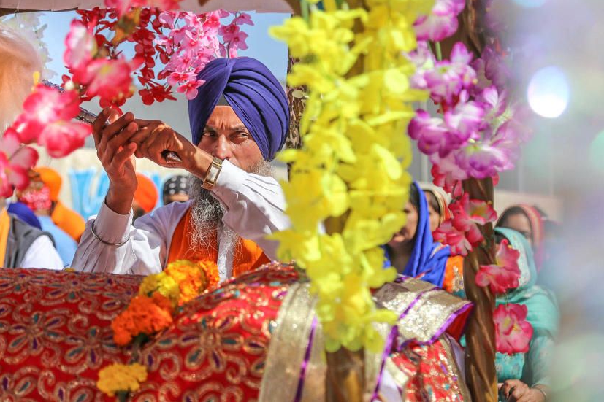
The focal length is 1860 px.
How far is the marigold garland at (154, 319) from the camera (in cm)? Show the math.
Edges: (200, 261), (101, 392)
Actual size ≈ 28.3 cm
Size in the image = sqrt((200 - 101)^2 + (392 - 261)^2) = 164 px
Distance from the camera = focal length * actual size / size in the image = 1860 * 28.3 / 164 = 321.0 cm
